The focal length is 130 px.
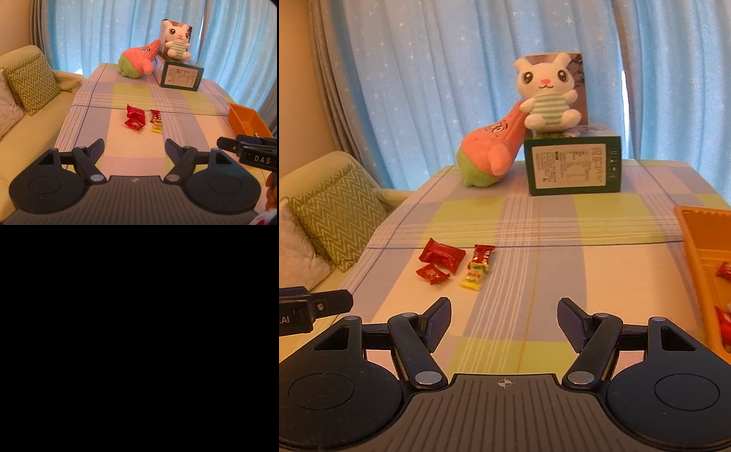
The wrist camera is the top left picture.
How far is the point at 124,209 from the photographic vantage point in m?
0.040

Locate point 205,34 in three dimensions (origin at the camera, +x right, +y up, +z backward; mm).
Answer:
(450, 480, -635)

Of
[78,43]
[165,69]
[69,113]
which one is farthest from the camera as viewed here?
[78,43]

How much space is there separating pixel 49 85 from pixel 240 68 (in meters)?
1.502

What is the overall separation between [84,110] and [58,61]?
1040 millimetres

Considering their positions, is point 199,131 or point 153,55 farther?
point 153,55

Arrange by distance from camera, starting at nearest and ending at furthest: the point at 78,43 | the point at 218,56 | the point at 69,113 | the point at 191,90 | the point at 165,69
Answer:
the point at 69,113 < the point at 165,69 < the point at 191,90 < the point at 218,56 < the point at 78,43

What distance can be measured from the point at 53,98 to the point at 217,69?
1320 mm

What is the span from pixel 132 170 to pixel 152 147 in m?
0.085

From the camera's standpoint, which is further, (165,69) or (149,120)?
(165,69)

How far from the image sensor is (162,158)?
0.292 meters

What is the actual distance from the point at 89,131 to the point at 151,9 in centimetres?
83.0

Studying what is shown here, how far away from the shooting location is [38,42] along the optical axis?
0.937 metres

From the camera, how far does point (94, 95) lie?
0.456 metres

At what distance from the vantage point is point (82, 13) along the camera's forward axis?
76.3 centimetres

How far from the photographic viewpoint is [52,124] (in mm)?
731

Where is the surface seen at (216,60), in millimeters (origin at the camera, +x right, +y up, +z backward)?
(591, 353, -760)

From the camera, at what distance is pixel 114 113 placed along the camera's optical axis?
1.310 ft

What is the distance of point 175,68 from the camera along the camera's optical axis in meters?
0.526

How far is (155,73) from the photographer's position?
2.177 ft

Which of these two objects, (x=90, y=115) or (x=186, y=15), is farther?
(x=186, y=15)

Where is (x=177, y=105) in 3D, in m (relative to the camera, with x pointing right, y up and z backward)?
(0.161, 0.016, -0.477)

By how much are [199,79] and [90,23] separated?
0.881 meters
